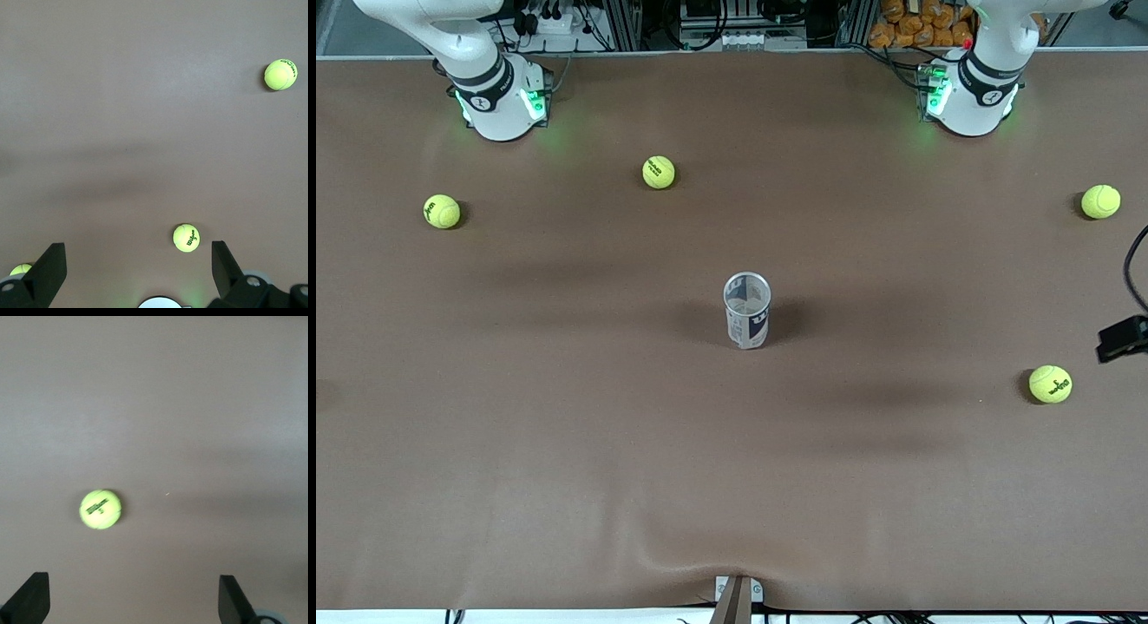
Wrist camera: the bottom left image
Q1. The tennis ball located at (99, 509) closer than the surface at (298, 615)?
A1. yes

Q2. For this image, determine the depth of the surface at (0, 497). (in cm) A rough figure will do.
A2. 54 centimeters

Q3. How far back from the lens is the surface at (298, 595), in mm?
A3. 559 millimeters

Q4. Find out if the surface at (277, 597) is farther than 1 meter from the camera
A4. no

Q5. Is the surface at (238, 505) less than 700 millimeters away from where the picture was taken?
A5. yes

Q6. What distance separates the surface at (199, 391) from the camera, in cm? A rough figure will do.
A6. 53 centimeters

